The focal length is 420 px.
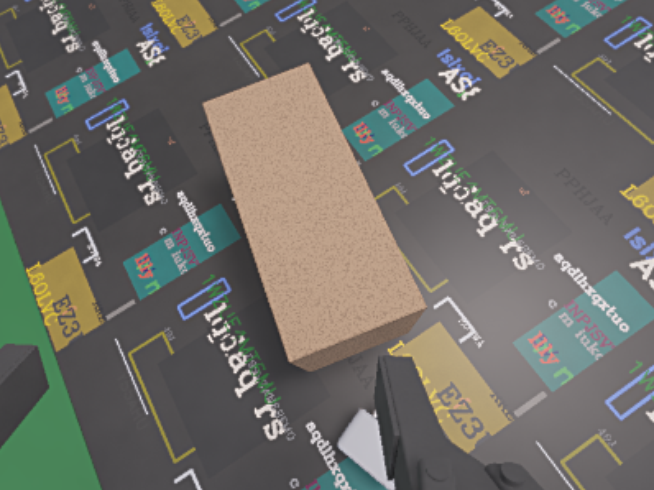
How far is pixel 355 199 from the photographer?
0.210m

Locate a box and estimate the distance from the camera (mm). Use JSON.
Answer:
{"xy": [311, 221], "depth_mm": 208}

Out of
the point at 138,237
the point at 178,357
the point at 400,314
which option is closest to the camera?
the point at 400,314

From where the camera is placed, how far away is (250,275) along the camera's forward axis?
0.948 feet

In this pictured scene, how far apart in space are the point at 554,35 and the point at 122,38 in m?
0.372

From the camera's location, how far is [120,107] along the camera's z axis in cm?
34.8

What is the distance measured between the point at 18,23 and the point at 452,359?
49.2 centimetres

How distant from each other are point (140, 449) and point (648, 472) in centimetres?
28.8

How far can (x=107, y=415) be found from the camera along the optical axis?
26.5 cm

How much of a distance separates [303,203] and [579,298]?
0.186 meters

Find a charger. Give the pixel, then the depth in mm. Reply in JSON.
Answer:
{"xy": [365, 446], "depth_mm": 229}

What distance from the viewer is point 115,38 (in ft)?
1.233

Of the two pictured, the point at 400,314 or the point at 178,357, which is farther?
the point at 178,357

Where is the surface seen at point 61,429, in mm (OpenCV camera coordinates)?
(-546, 381, 853)

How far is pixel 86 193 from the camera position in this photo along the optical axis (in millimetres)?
322

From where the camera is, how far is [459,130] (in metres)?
0.314

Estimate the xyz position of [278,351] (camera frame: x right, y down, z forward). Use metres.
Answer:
(-0.031, 0.068, 0.270)

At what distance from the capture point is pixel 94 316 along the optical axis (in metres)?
0.288

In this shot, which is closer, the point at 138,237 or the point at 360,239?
the point at 360,239
